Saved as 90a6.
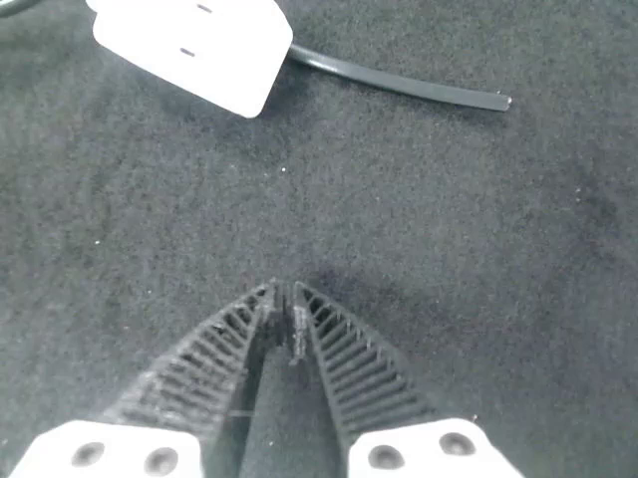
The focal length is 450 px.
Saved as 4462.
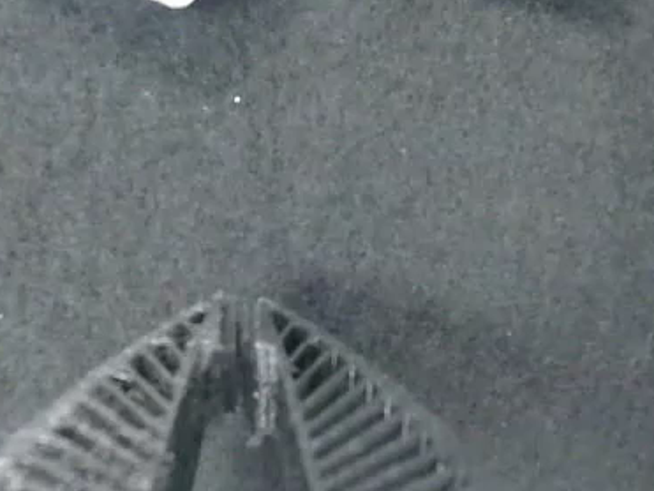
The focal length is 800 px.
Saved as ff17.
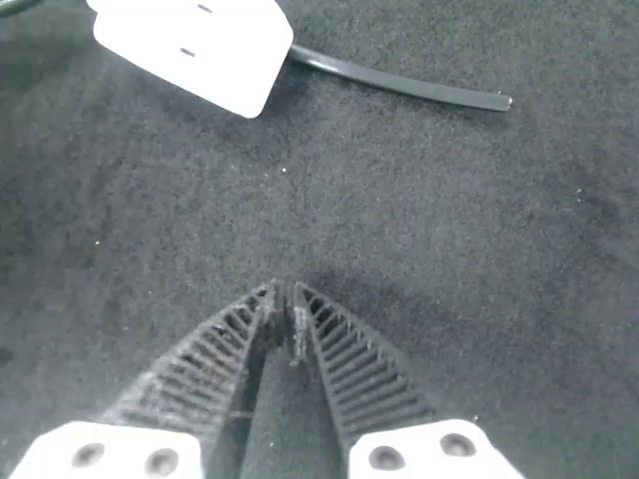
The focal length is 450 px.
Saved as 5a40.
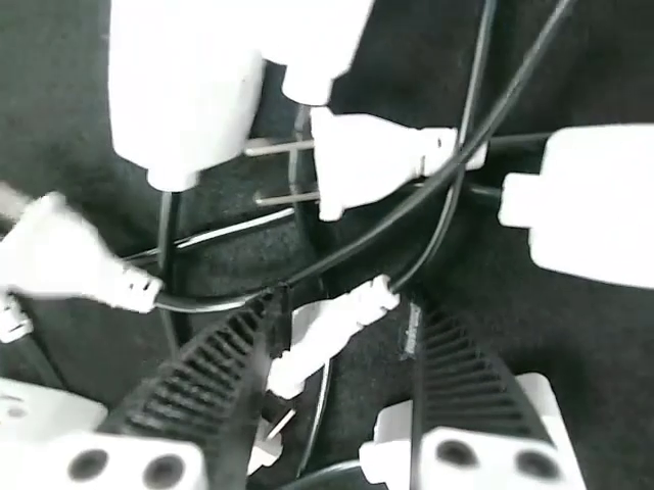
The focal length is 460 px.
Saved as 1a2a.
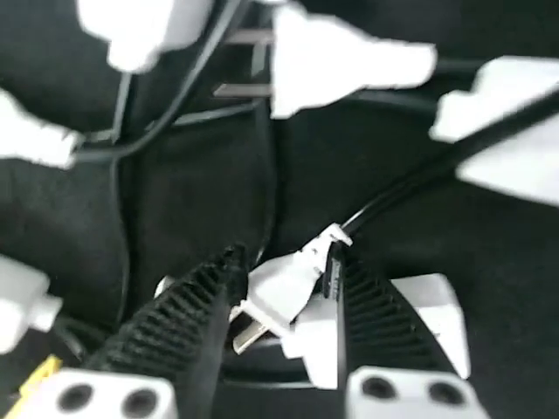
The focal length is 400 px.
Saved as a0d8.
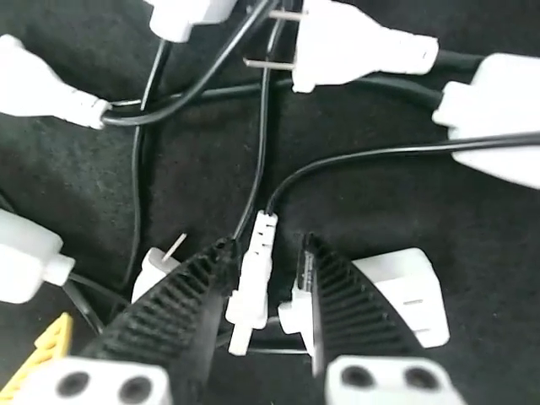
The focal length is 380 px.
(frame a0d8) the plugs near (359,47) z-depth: 4 inches
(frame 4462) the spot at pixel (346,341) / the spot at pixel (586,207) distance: 2 inches
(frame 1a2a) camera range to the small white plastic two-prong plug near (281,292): 5 inches
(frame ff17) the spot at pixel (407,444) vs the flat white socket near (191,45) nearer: the spot at pixel (407,444)
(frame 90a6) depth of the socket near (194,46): 5 inches
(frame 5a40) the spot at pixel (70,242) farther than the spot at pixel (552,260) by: 1 inch
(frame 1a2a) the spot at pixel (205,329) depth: 4 inches
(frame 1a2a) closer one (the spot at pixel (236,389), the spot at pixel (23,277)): the spot at pixel (23,277)
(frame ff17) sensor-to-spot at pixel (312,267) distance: 5 inches
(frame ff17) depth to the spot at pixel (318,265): 5 inches
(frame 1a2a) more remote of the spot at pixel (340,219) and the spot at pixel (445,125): the spot at pixel (340,219)
